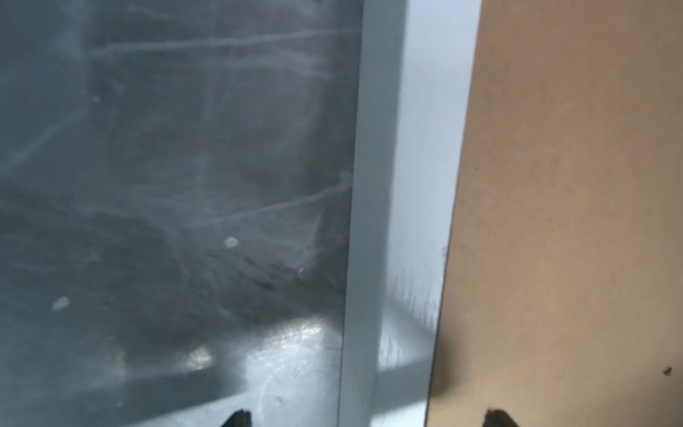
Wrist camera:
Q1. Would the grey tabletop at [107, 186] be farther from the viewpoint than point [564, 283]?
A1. no

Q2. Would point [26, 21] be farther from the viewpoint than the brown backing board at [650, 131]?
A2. no

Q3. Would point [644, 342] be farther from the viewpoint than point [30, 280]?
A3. yes

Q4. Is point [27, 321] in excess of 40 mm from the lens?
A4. yes

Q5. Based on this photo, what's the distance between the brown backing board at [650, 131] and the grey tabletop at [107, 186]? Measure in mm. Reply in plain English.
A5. Straight-line distance, the brown backing board at [650, 131] to the grey tabletop at [107, 186]: 148 mm.

